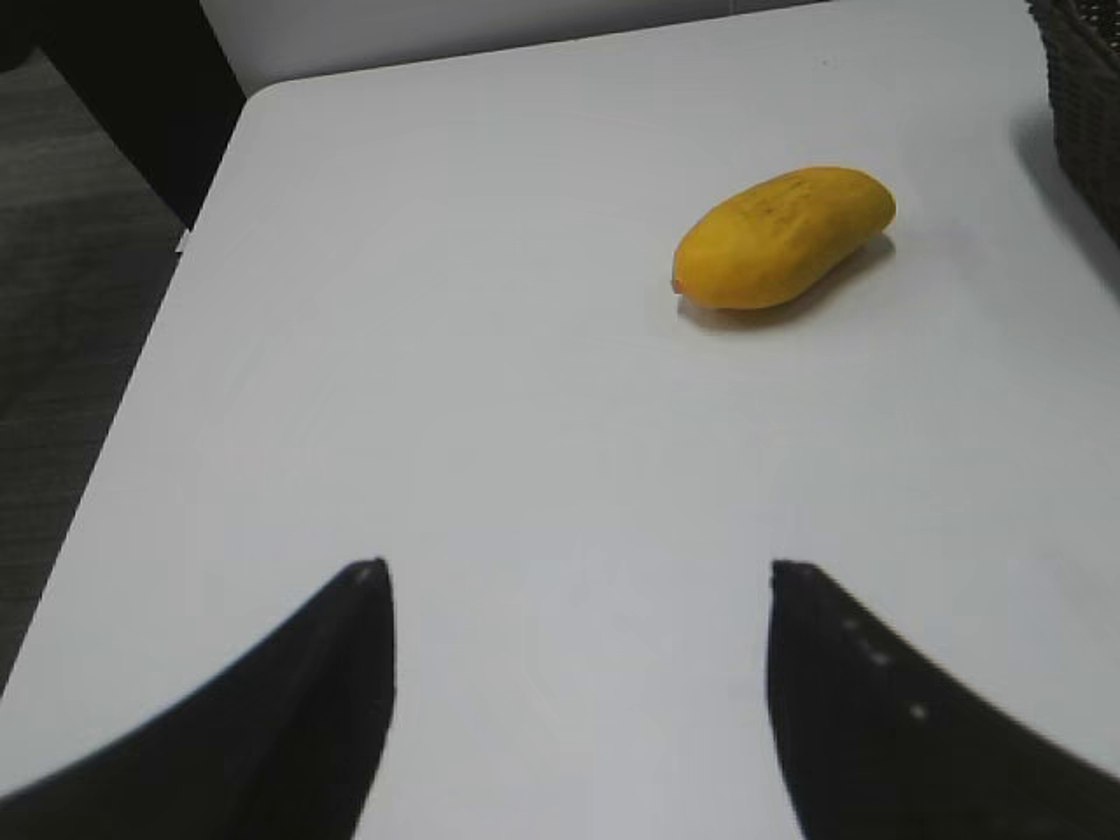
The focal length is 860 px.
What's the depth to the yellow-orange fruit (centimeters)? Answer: Approximately 41 cm.
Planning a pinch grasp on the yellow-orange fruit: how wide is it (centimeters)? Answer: Approximately 6 cm.
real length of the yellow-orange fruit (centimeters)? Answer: Approximately 12 cm.
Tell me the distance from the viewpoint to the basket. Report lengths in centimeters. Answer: Approximately 40 cm.
